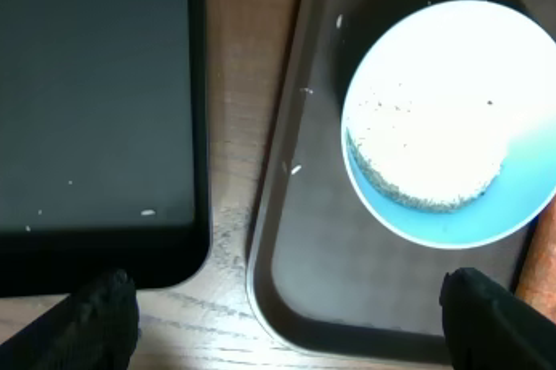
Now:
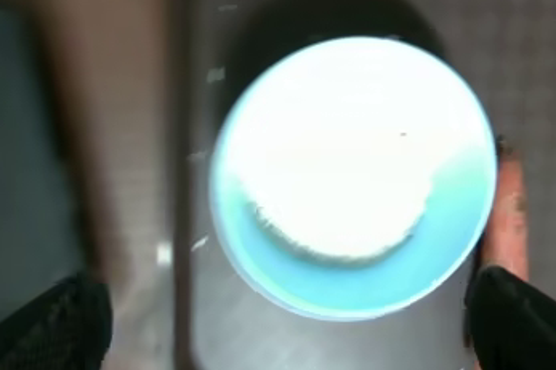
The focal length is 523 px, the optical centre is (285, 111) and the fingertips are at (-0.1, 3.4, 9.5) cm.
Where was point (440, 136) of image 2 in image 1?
[527, 107]
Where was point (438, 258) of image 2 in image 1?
[506, 214]
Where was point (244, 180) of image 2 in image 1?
[351, 117]
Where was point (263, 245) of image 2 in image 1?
[362, 178]
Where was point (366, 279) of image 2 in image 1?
[440, 222]
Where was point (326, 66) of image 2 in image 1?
[449, 27]
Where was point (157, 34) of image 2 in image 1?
out of view
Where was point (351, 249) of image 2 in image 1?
[432, 195]
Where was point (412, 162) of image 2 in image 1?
[495, 129]
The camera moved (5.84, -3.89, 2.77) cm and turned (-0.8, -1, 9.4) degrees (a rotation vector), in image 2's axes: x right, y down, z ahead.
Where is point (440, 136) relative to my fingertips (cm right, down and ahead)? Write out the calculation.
Same point in image 1: (527, 107)
Lens distortion: small
With the camera's turn undone = (527, 107) rotated by (0.8, 1, -9.4) degrees = (534, 59)
Parallax in x = 534 − 440 = 94 px
Pixels from centre = 534 − 285 = 249 px
Depth = (focal length × move right − pixels from centre × move ahead) ÷ parallax = (523 × 5.84 − 249 × 2.77) ÷ 94 = (3054.32 − 689.73) ÷ 94 = 2364.59 ÷ 94 = 25.2 cm
Right of the camera = (x − centre x) × depth ÷ focal length = (440 − 285) × 25.2 ÷ 523 = 7.5 cm
Down from the camera = (y − centre y) × depth ÷ focal length = (136 − 111) × 25.2 ÷ 523 = 1.2 cm
Offset = (right, down, depth) − fingertips = (7.5, 1.2, 25.2) − (-0.1, 3.4, 9.5) = (7.6, -2.2, 15.7) cm
Between the fingers? no
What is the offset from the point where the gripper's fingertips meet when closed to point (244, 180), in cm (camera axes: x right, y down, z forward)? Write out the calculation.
Same point in image 1: (351, 117)
Lens distortion: small
With the camera's turn undone = (351, 117) rotated by (0.8, 1, -9.4) degrees = (360, 98)
Parallax in x = 360 − 244 = 116 px
Pixels from centre = 360 − 285 = 75 px
Depth = (focal length × move right − pixels from centre × move ahead) ÷ parallax = (523 × 5.84 − 75 × 2.77) ÷ 116 = (3054.32 − 207.75) ÷ 116 = 2846.57 ÷ 116 = 24.5 cm
Right of the camera = (x − centre x) × depth ÷ focal length = (244 − 285) × 24.5 ÷ 523 = -1.9 cm
Down from the camera = (y − centre y) × depth ÷ focal length = (180 − 111) × 24.5 ÷ 523 = 3.2 cm
Offset = (right, down, depth) − fingertips = (-1.9, 3.2, 24.5) − (-0.1, 3.4, 9.5) = (-1.8, -0.2, 15.0) cm
Between the fingers? no
